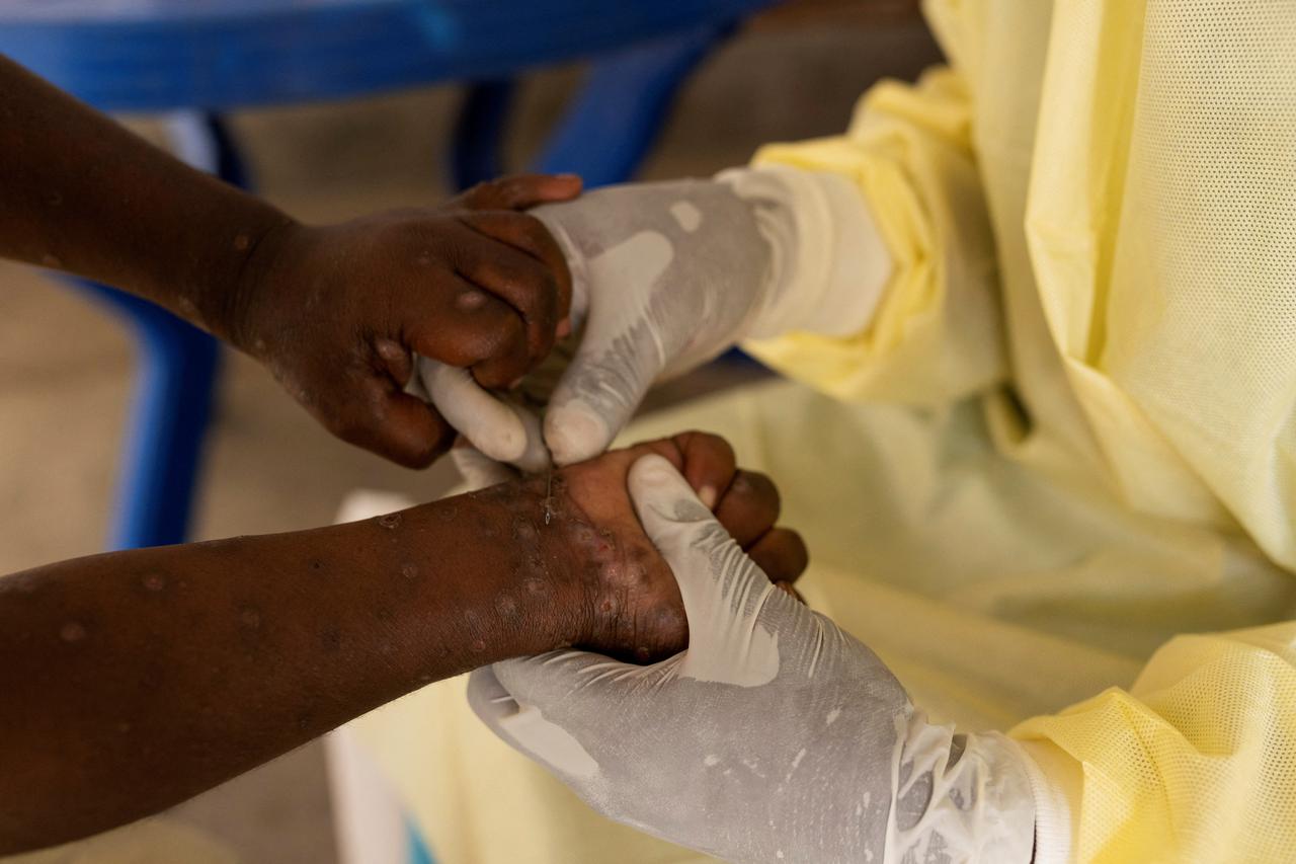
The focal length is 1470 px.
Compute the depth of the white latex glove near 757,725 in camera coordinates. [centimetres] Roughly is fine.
44 centimetres

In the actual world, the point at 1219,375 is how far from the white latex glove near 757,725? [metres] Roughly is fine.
0.18 metres

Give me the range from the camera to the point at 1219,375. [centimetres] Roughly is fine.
47 centimetres

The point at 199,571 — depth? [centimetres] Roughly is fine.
42 centimetres

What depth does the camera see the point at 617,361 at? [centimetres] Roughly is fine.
51 centimetres

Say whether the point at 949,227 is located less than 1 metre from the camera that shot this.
yes

